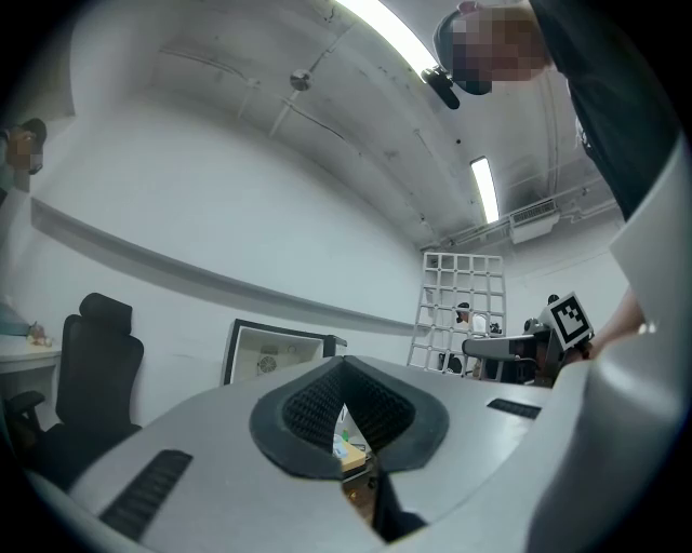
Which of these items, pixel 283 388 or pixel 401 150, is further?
pixel 401 150

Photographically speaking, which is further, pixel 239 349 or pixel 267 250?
pixel 267 250

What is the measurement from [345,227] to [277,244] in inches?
31.40

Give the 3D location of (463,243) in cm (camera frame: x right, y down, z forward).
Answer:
(224.3, -61.4, 265.5)

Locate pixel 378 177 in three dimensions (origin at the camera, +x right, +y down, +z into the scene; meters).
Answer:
(0.428, -1.218, 1.815)

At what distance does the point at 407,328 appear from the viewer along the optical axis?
2.082 metres

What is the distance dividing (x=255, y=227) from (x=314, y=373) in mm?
1170

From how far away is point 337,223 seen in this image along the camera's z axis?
1.597 m

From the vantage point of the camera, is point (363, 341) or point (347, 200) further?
point (347, 200)

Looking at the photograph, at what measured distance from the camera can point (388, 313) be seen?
5.645 feet

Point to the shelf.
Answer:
(464,309)

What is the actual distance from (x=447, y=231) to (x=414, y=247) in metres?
0.701

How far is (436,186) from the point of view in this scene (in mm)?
1960

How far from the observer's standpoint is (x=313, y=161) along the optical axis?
1.644m

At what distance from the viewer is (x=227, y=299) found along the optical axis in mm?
871

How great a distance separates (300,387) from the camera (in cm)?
6.5

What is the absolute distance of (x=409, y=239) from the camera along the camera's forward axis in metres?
2.777

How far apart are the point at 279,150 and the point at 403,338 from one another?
102.14 inches
